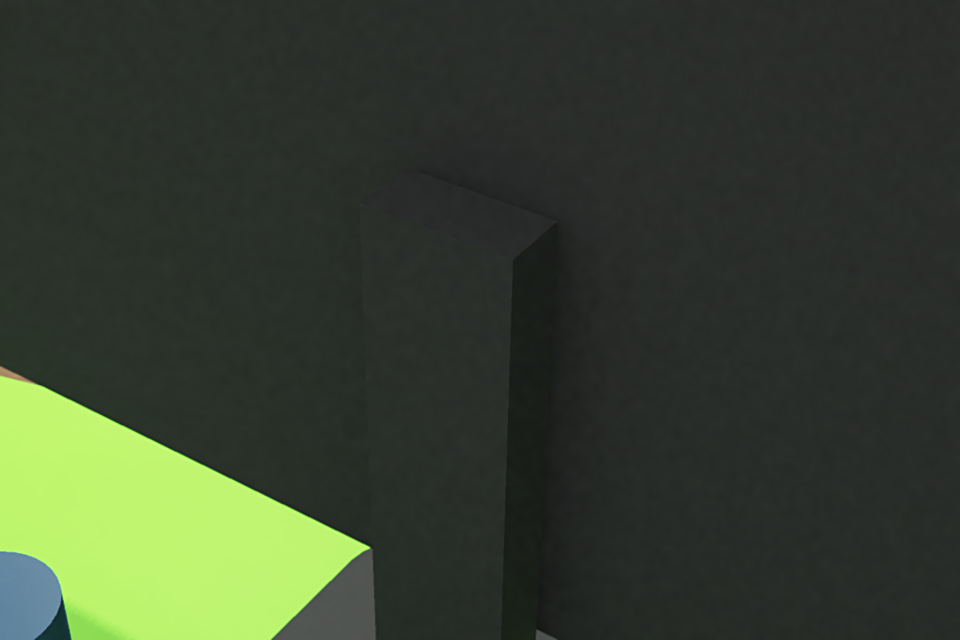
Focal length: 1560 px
Which has the larger depth value, the spot at pixel (x=365, y=575) or the spot at pixel (x=130, y=92)?
[A] the spot at pixel (x=130, y=92) [B] the spot at pixel (x=365, y=575)
Answer: B
In this picture, how far from the camera is the spot at pixel (x=209, y=387)?
[A] 30.6 centimetres [B] 61.2 centimetres
Answer: B
How far apart are the spot at pixel (x=103, y=78) and the spot at pixel (x=130, y=92) in real space, point to point, in cm?
Answer: 1.3 centimetres.
am i right that the spot at pixel (x=164, y=133) is further from camera than the spot at pixel (x=885, y=626)
[A] Yes [B] No
Answer: A
distance from camera to the spot at pixel (x=684, y=441)?
[A] 23.2 centimetres [B] 48.3 centimetres [C] 33.5 centimetres
Answer: B
Checking: how far is the spot at pixel (x=103, y=78) from my camera right now?
[A] 55.3 centimetres [B] 80.6 centimetres
Answer: A
